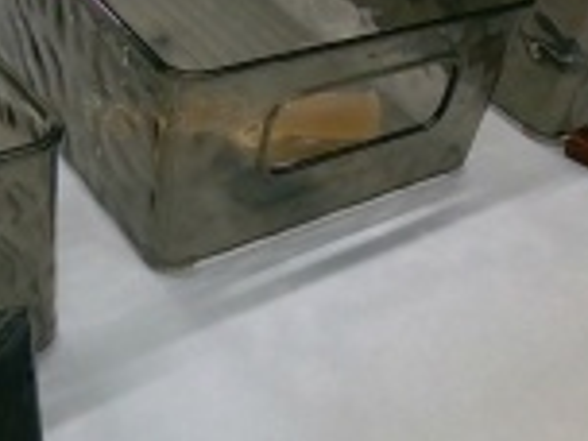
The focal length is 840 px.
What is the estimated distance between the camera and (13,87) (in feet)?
0.713

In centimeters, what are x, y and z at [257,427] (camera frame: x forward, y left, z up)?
(23.9, 1.1, -6.0)

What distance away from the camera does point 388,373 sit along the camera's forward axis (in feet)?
0.863

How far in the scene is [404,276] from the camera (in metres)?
0.299

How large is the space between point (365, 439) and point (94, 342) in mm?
86

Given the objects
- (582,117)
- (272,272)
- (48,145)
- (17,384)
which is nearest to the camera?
(17,384)

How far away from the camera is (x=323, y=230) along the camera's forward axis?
1.020 feet

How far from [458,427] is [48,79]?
0.609 feet

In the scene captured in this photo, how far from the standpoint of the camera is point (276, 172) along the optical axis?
27.8 cm

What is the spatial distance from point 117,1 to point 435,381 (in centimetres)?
24.7

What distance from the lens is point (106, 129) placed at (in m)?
0.275

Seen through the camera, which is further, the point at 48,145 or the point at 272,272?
the point at 272,272

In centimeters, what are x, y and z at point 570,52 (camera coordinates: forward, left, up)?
(35.8, -11.6, 7.0)

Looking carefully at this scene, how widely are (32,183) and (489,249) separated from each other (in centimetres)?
18.0

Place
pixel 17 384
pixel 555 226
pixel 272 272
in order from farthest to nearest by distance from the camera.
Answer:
pixel 555 226, pixel 272 272, pixel 17 384

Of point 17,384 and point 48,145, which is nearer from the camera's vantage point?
point 17,384

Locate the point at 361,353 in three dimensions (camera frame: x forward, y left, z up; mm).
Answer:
(268, -22, -43)

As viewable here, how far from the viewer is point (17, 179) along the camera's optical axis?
0.652 ft

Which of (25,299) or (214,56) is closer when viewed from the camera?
(25,299)

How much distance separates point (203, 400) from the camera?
0.796 ft

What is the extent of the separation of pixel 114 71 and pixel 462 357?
0.142 metres

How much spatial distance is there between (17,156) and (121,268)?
8.8cm

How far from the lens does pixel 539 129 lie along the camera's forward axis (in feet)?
1.253
